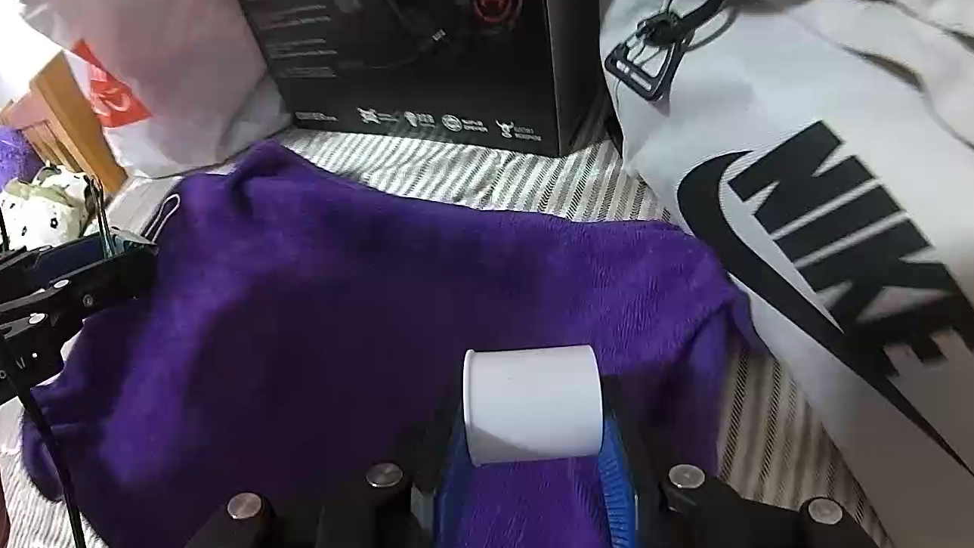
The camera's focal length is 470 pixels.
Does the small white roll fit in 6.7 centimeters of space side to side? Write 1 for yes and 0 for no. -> 1
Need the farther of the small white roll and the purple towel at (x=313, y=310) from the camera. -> Looks like the purple towel.
